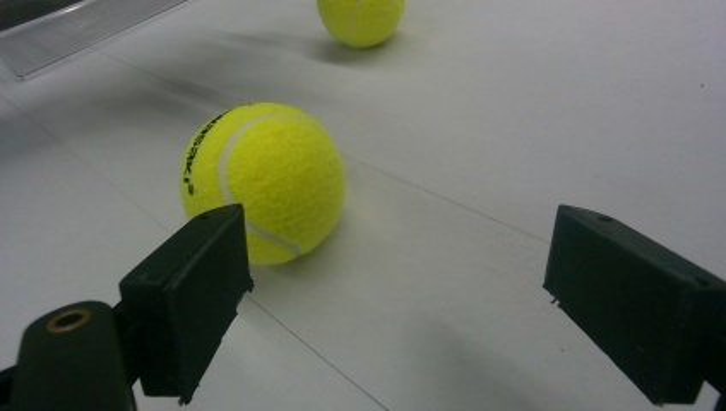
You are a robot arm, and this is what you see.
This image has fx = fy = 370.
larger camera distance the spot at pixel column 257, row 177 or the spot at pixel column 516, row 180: the spot at pixel column 516, row 180
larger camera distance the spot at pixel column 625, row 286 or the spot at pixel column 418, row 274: the spot at pixel column 418, row 274
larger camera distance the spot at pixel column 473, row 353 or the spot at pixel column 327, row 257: the spot at pixel column 327, row 257
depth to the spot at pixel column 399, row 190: 0.191 m
